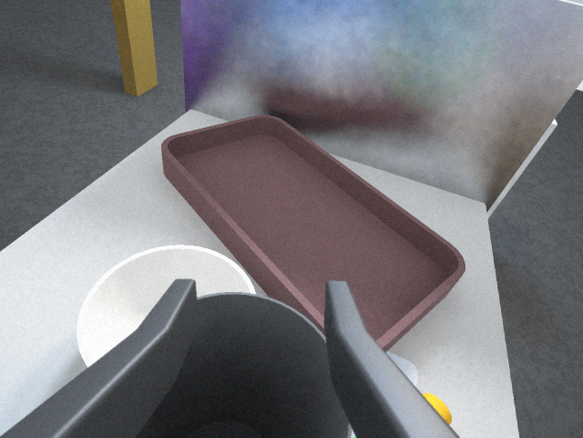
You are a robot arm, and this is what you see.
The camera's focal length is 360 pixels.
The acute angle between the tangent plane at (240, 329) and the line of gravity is 0°.
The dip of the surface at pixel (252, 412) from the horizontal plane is 86°.
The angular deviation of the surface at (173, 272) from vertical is 35°.
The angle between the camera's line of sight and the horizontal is 42°.
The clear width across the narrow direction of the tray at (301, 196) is 20.5 cm.
